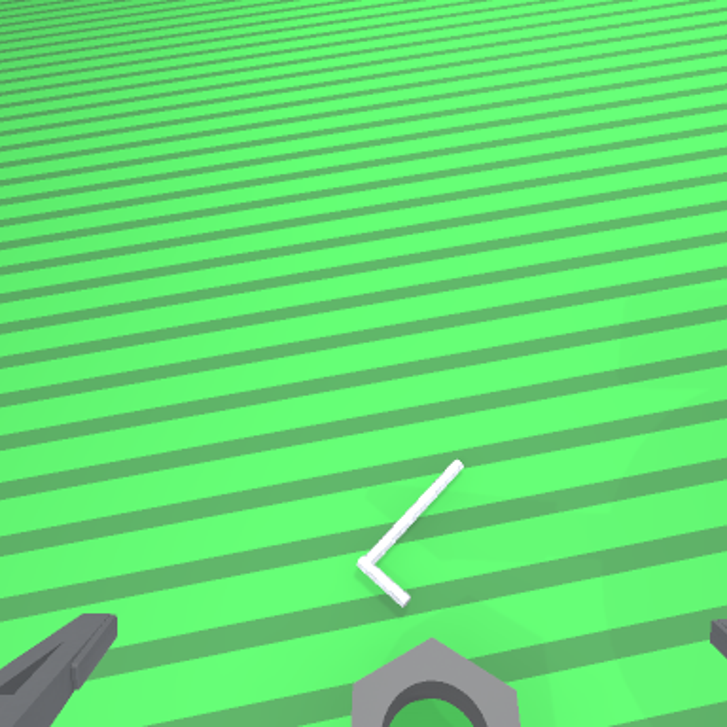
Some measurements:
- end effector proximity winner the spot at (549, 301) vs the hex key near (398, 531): hex key near (398, 531)
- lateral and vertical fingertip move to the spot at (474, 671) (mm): 19 to the right / 33 down
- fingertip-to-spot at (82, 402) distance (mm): 178
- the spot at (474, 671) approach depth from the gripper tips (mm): 36
